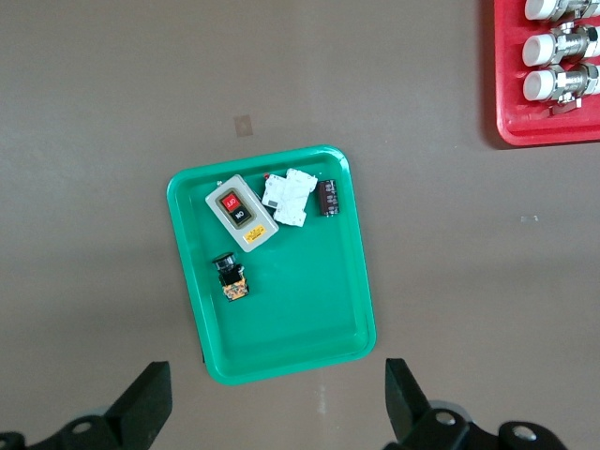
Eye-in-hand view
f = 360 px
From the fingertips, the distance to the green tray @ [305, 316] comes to 42 cm.
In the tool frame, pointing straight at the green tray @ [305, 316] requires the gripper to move down.
